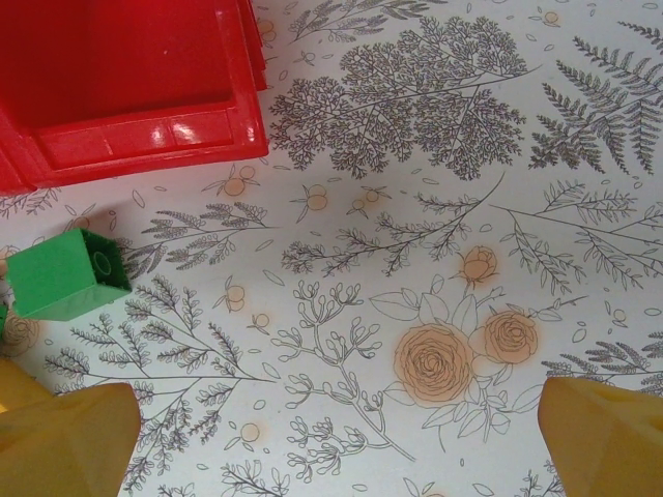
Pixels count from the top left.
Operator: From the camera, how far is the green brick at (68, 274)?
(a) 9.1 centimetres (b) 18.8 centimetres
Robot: (b) 18.8 centimetres
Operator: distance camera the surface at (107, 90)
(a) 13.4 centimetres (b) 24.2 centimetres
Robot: (b) 24.2 centimetres
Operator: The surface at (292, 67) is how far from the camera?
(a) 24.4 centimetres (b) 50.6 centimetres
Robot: (a) 24.4 centimetres
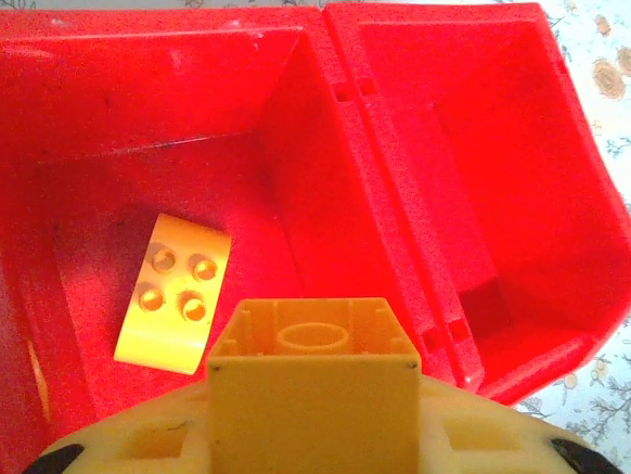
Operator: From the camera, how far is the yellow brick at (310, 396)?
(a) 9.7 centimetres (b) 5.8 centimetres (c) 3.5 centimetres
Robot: (b) 5.8 centimetres
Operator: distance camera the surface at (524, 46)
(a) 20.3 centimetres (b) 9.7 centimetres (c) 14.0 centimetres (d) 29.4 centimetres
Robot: (a) 20.3 centimetres
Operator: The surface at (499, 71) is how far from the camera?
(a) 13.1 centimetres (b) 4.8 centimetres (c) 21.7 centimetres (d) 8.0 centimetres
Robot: (c) 21.7 centimetres
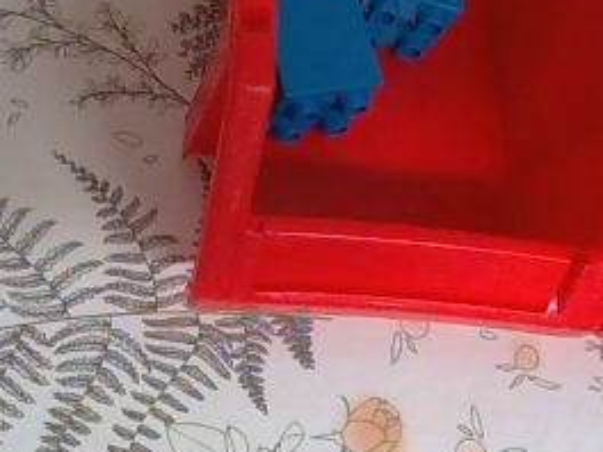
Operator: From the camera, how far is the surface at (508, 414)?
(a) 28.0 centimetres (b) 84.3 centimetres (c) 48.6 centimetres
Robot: (a) 28.0 centimetres
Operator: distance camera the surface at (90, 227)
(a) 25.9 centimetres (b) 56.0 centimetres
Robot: (a) 25.9 centimetres
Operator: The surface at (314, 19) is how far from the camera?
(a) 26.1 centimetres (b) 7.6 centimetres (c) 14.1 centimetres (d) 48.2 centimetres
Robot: (a) 26.1 centimetres
